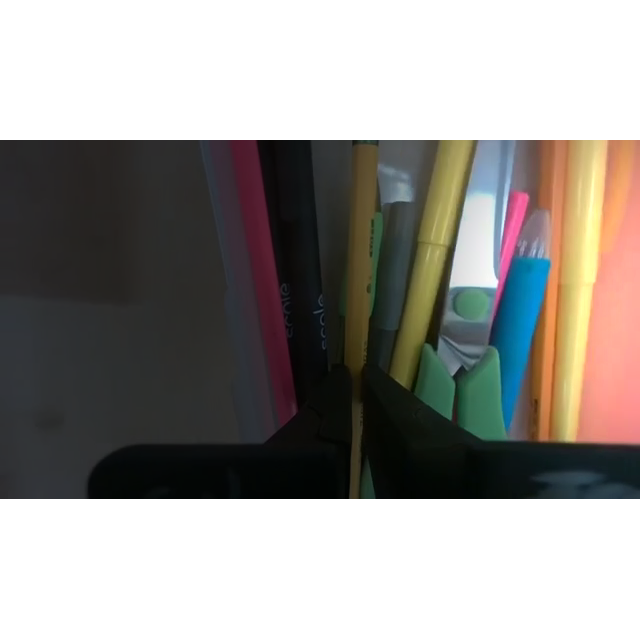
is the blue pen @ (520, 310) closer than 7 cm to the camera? no
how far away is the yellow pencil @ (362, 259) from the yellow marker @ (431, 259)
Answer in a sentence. They're about 2.3 cm apart.
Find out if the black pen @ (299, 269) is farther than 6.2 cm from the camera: yes
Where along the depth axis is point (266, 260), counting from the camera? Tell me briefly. About 10.2 cm.
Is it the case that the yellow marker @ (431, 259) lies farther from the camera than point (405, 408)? yes
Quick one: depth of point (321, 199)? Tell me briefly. 10.7 cm or so.
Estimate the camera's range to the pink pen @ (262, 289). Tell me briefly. 10.6 cm from the camera.
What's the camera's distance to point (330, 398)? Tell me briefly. Around 7.9 cm.
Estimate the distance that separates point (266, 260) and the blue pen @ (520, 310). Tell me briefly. About 8.8 cm, straight-line.
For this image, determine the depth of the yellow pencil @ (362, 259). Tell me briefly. Around 10.1 cm.
